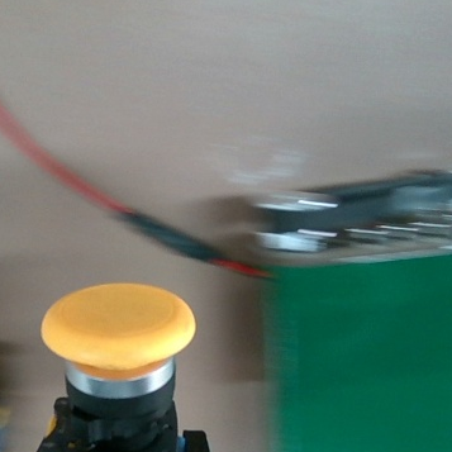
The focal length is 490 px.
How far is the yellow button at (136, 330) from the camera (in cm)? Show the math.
Actual span ≈ 3.7 cm
Edge pixels: (42, 330), (194, 330)
Span in the image = 194 - 42 = 152 px
Distance = focal length * actual span / span in the image = 490 * 3.7 / 152 = 11.9 cm
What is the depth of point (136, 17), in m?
0.235
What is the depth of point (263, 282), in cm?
28.5
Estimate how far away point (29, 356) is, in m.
0.293
